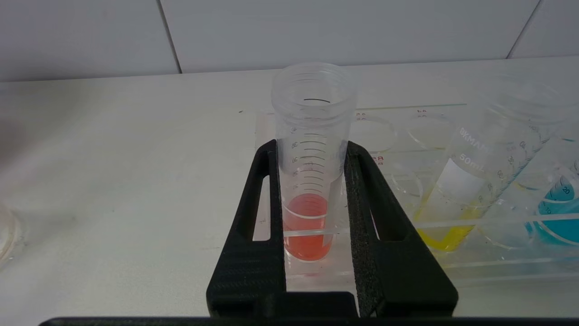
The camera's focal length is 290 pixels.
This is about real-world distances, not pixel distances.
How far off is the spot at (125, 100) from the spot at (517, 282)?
37.3 cm.
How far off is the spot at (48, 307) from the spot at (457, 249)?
25.9 cm.
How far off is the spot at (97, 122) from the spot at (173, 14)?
13.6 cm.
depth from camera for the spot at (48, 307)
17.5 cm.
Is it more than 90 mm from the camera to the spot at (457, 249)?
Yes.
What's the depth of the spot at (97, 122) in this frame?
29.2 cm.
